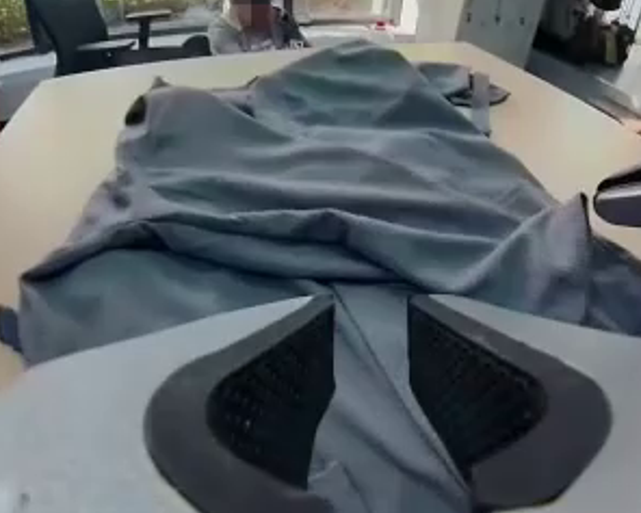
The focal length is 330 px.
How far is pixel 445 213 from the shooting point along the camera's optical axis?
266 millimetres

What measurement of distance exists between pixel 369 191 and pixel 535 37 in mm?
3130

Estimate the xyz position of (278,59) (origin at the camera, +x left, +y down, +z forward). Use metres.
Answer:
(0.088, -0.355, 0.528)

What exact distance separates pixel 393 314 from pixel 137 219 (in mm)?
202

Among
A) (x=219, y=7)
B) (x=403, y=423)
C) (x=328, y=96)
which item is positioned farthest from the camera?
(x=219, y=7)

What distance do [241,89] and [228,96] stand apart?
2.5 centimetres

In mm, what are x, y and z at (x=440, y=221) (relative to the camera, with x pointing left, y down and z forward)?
(-101, -26, 267)

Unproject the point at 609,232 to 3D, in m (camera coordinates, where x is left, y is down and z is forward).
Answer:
(-0.289, -0.002, 0.265)

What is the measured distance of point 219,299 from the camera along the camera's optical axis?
0.230 metres

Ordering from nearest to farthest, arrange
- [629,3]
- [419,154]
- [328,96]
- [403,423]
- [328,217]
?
[403,423], [328,217], [419,154], [328,96], [629,3]

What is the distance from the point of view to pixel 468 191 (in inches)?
11.54

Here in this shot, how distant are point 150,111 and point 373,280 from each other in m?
0.281

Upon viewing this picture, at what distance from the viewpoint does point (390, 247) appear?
238 mm

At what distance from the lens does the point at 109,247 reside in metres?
0.244

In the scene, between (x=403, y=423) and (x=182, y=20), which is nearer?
(x=403, y=423)

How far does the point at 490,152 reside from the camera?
1.076 ft

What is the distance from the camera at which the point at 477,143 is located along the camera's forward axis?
0.333 metres

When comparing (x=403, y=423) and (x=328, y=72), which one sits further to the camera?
(x=328, y=72)

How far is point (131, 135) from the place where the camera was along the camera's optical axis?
30.9cm

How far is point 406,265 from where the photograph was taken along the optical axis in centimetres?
23.5

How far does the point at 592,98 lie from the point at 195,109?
2.733 m

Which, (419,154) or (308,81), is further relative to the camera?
(308,81)

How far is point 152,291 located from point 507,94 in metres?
0.573
